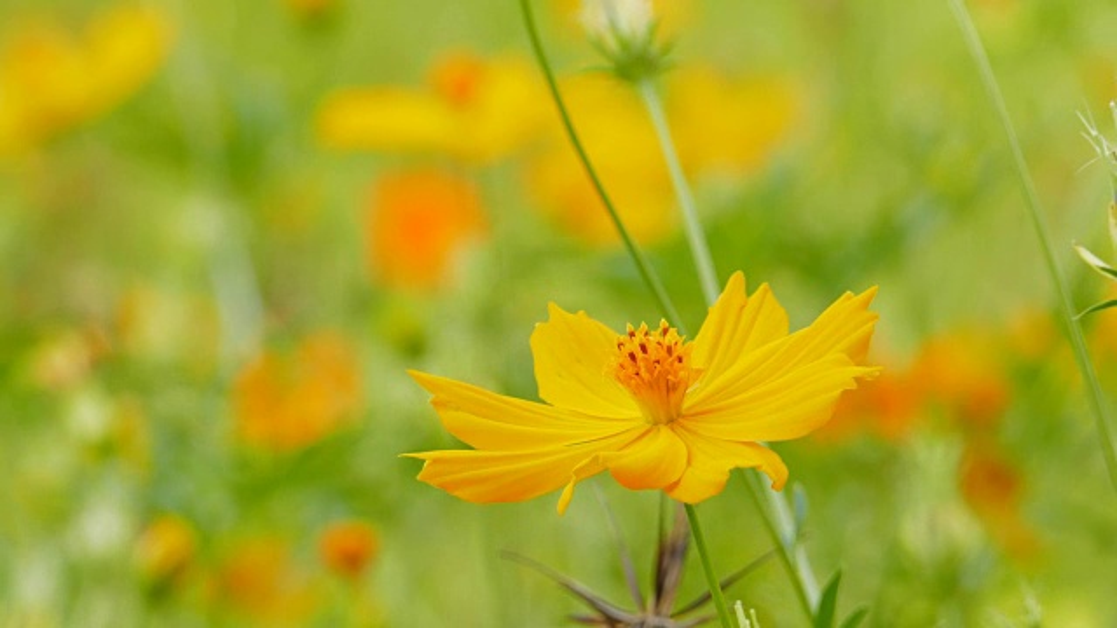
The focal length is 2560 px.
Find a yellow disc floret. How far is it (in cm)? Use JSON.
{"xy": [655, 370], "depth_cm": 30.9}
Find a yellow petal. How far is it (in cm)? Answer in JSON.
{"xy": [513, 470], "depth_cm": 28.7}
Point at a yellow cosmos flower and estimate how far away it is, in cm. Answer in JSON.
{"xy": [653, 402], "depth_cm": 30.8}
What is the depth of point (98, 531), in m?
0.443
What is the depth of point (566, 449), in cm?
29.6
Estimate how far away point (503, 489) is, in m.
0.285
